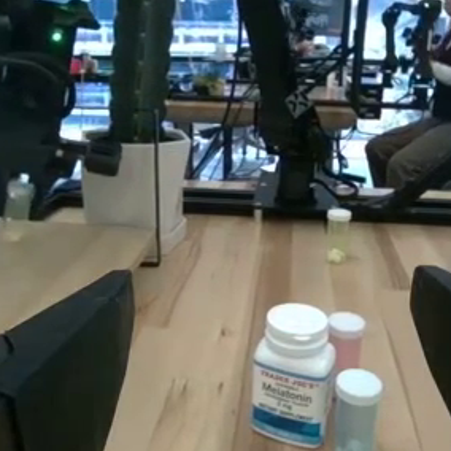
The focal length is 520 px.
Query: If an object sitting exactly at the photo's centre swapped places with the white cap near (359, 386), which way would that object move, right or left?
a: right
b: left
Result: a: right
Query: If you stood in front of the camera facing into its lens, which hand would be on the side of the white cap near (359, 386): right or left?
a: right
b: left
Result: b: left
